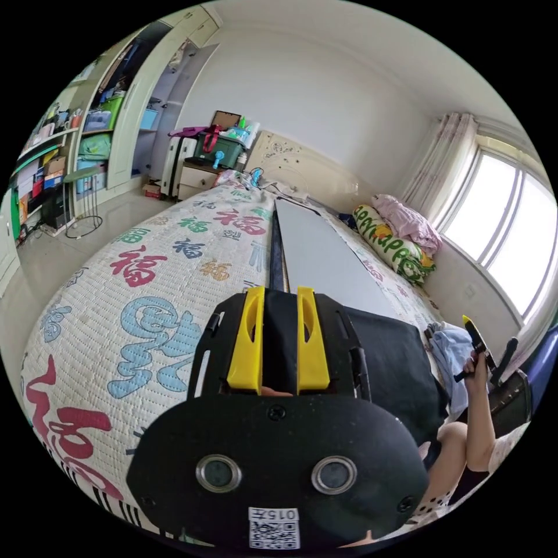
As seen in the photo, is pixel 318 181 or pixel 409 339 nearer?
pixel 409 339

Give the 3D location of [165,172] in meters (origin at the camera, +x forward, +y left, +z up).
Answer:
(1.700, 1.676, 1.637)

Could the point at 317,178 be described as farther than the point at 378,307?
Yes

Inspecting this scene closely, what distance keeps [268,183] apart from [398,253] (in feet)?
5.856

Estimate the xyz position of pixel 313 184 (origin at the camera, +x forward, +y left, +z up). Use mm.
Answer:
(2369, -551, 1648)

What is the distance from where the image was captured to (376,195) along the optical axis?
2.037 metres

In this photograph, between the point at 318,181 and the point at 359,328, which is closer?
the point at 359,328

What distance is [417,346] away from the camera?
1.744 feet

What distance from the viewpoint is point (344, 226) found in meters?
2.144

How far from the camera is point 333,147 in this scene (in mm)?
2043

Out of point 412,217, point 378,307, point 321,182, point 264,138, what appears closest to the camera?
point 378,307

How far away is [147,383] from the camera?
19.4cm

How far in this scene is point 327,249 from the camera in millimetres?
966

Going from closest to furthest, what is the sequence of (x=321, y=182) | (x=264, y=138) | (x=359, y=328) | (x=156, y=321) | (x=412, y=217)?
(x=156, y=321)
(x=359, y=328)
(x=412, y=217)
(x=264, y=138)
(x=321, y=182)

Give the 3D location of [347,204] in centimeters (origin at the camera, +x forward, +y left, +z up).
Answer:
(256.9, -121.0, 143.2)

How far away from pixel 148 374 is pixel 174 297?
19.5 centimetres

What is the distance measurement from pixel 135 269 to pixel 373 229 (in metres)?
2.364

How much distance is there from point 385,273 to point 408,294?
307 millimetres

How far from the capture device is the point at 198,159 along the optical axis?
1.691 m

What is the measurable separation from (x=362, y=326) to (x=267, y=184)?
2043 mm

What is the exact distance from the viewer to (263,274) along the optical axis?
21.86 inches

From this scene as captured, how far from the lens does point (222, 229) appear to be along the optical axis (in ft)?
2.262

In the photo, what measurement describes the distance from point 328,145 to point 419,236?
1.998 meters
